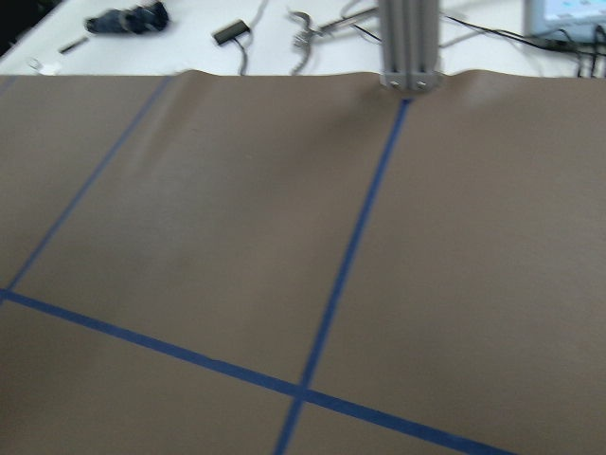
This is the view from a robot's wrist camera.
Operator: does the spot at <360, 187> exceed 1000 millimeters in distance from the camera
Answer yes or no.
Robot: no
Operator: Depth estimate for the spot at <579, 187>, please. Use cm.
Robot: 39.5
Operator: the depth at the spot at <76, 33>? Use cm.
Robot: 100.1
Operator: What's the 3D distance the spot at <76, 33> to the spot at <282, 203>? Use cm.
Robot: 83.9
